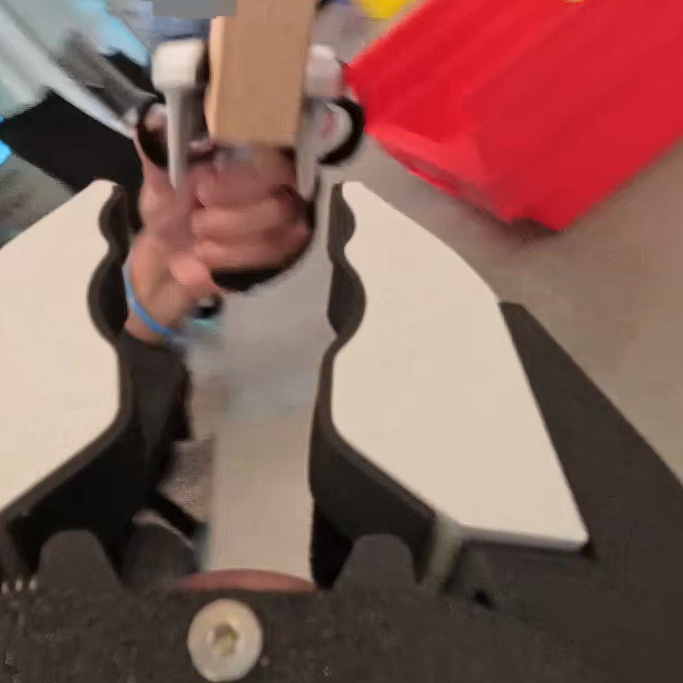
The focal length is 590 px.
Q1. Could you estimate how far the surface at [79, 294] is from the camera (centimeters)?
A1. 8.7 centimeters

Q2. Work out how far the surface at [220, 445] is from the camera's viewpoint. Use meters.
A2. 0.403 meters

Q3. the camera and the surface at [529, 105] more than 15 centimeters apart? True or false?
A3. True

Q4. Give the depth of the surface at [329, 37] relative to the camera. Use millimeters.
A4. 1357 millimeters

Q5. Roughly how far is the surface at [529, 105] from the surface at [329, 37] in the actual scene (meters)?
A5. 1.238 meters

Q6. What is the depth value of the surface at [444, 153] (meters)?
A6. 0.366 meters

